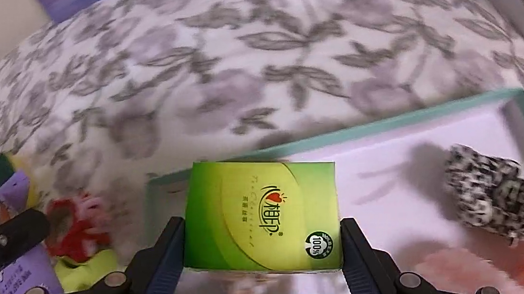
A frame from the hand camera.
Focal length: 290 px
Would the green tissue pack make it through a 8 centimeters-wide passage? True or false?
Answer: true
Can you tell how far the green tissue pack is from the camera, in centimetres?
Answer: 11.4 centimeters
